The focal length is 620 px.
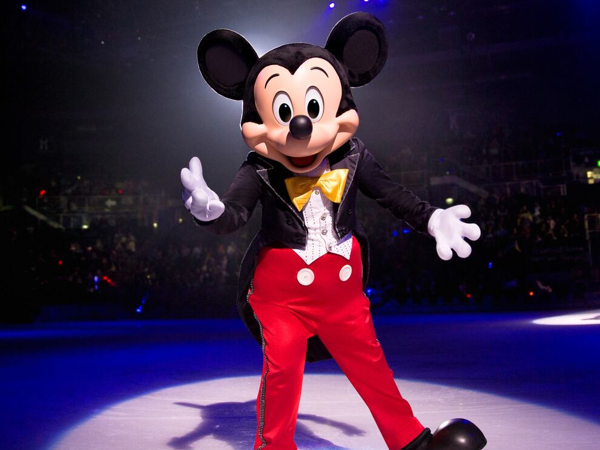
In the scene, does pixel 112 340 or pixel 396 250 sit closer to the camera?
pixel 112 340

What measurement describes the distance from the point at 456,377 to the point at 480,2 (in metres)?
11.2

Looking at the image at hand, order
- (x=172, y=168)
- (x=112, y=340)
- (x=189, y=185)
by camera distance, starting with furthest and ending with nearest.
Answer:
(x=172, y=168)
(x=112, y=340)
(x=189, y=185)

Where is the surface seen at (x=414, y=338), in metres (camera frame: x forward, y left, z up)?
(6.80, -1.25, -1.24)

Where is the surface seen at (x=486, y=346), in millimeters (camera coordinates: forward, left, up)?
(5526, -1665, -1086)

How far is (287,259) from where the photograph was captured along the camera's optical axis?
2.03m

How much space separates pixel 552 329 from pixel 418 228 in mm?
5338

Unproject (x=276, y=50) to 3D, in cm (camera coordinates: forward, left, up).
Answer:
(220, 8, 62)

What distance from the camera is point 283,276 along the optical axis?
2024 millimetres

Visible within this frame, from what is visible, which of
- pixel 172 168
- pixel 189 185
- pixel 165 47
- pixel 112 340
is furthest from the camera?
pixel 172 168

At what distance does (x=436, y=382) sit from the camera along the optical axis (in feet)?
12.4

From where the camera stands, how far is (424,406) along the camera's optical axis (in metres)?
3.07

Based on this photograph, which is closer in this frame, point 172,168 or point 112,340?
point 112,340

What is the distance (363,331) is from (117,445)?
49.2 inches

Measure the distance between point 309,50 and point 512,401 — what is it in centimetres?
206

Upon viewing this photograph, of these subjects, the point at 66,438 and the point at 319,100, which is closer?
the point at 319,100

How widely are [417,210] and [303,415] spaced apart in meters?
1.34

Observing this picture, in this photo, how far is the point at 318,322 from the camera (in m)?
2.03

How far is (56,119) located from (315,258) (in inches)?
680

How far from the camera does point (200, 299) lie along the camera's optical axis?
535 inches

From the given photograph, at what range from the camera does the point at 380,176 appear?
2298 mm

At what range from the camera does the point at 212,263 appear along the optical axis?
14.6 metres

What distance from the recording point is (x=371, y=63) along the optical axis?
92.0 inches
